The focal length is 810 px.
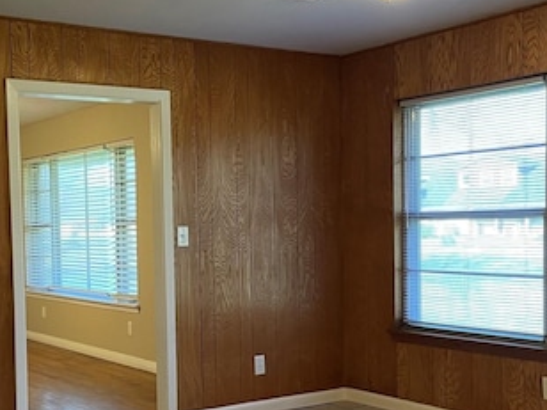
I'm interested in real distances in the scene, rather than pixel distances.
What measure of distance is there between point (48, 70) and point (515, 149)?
275 centimetres

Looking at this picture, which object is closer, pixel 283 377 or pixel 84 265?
pixel 283 377

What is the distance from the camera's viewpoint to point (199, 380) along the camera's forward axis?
5182 millimetres

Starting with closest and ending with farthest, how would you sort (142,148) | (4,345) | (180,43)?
(4,345) → (180,43) → (142,148)

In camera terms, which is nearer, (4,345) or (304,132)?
(4,345)

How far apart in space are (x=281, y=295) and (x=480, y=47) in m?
2.03

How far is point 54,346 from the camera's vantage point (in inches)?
335

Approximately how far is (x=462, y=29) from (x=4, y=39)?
8.98 feet

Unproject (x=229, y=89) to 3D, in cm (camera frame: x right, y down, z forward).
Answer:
(-29, -76, 542)

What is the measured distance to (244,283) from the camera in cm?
545

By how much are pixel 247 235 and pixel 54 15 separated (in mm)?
1921

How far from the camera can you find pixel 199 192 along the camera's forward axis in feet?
17.2

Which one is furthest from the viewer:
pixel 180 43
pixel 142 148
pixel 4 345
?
pixel 142 148

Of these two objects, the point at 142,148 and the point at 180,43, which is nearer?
the point at 180,43

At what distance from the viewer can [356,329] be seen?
5.85m

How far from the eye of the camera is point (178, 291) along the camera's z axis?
5124 mm

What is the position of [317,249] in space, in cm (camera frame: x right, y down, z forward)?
(30, 32, 582)

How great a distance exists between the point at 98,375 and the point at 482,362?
3356 millimetres

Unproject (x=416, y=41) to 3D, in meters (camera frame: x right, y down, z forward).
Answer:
(0.91, -1.05, 5.45)

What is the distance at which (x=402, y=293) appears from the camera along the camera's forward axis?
18.3 ft

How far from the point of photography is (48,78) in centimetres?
462

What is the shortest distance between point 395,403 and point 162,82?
2.65m

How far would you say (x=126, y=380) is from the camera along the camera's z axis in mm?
6599
